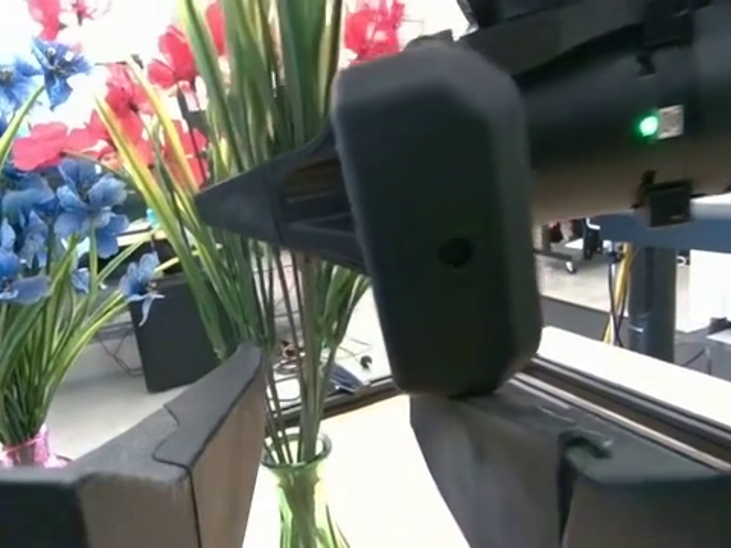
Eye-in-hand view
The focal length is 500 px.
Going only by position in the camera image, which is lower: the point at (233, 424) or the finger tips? the point at (233, 424)
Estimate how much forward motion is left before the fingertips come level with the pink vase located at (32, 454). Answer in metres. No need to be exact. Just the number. 0.13
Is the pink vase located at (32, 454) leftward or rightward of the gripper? left
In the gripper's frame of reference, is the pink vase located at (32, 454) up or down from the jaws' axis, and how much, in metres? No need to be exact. 0.14 down
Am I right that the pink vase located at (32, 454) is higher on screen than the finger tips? no
